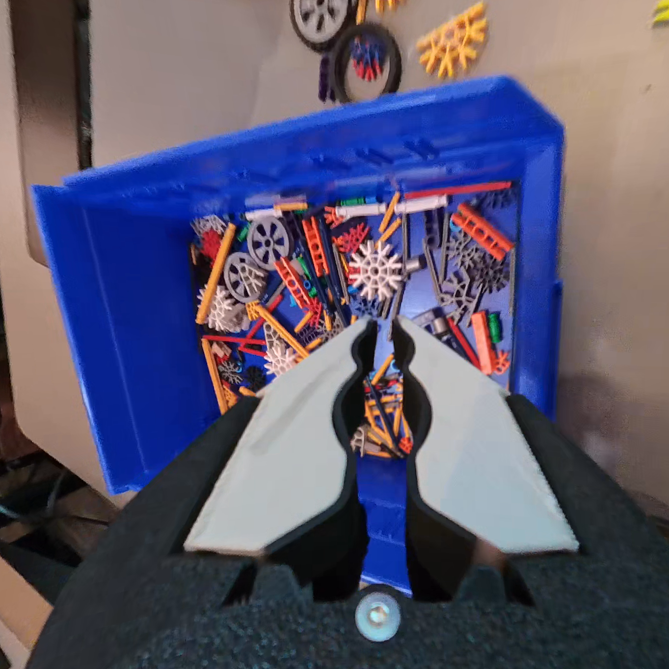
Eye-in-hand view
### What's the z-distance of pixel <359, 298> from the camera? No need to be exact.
Looks like 28cm.

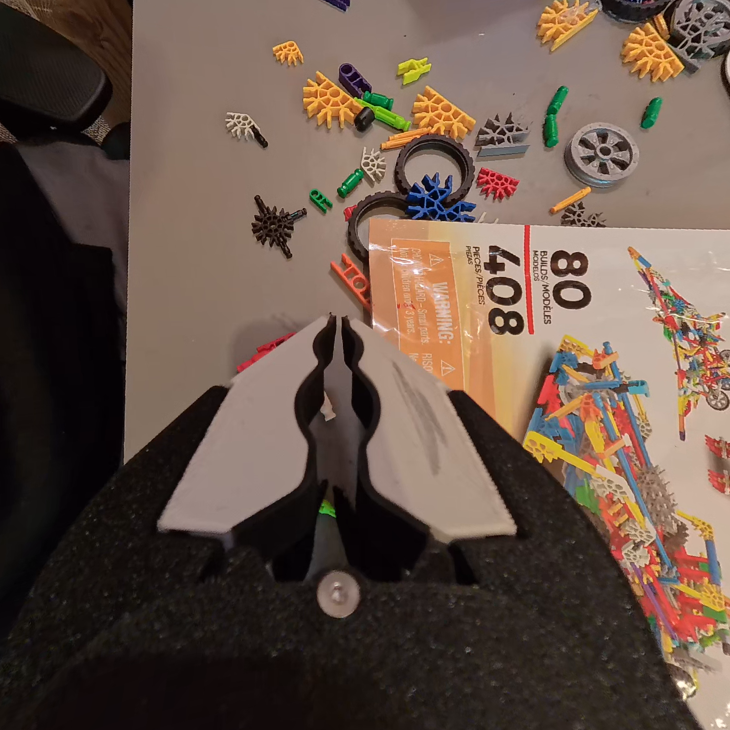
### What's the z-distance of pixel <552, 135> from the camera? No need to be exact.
Looks like 22cm.

